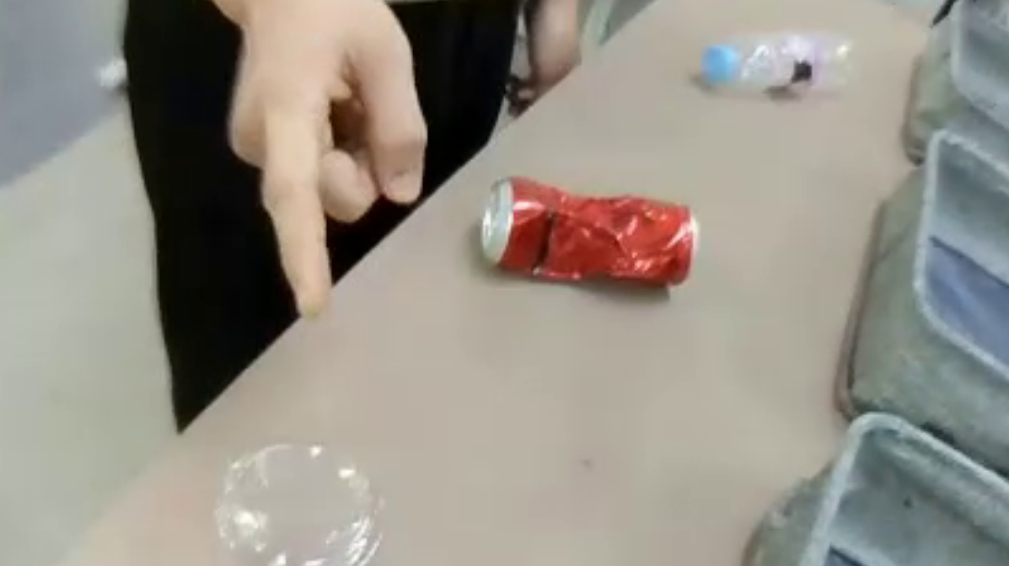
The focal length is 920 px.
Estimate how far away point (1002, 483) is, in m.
0.439
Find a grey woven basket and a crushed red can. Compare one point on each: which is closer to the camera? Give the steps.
Grey woven basket: pixel (987, 564), depth: about 47.3 cm
Crushed red can: pixel (547, 231), depth: about 52.8 cm
Comparison: 47.3 < 52.8
Closer: grey woven basket
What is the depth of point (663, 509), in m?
0.474
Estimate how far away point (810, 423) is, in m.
0.542
